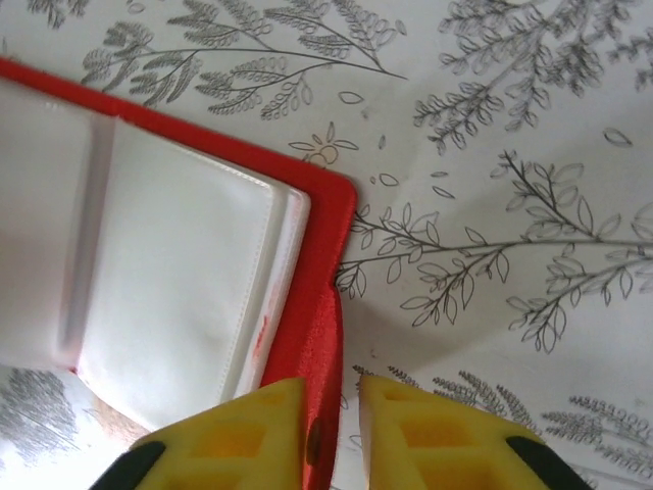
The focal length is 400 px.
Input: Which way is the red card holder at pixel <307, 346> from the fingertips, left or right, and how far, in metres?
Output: left: 0.007 meters
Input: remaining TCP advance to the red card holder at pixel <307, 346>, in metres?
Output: roughly 0.023 meters
